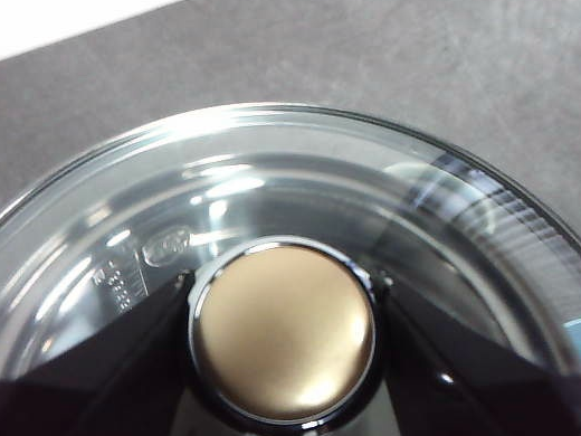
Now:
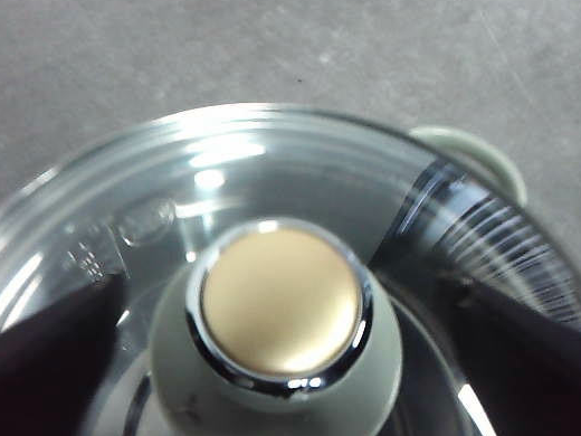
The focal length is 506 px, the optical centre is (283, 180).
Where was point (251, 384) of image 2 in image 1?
moved
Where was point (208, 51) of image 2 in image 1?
[219, 102]
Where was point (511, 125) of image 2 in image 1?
[496, 163]
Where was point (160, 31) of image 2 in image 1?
[175, 85]
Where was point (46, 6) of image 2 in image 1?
[74, 64]
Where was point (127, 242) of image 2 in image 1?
[150, 258]
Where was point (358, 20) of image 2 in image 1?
[354, 72]
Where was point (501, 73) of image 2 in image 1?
[486, 117]
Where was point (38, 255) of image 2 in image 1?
[77, 267]
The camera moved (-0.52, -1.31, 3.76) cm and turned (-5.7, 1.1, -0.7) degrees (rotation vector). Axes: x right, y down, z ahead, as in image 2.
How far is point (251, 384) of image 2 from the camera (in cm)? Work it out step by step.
Same point in image 1: it moved, so can't triangulate
Depth by eye ≈ 11.5 cm
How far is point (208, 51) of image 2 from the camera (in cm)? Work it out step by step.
Same point in image 1: (219, 102)
Lens distortion: small
Corrected for the turn = (219, 102) rotated by (5.7, -1.1, 0.7) degrees = (209, 48)
Shift in y = 48 − 51 = -3 px, too small to triangulate
Depth by eye ≈ 47.3 cm
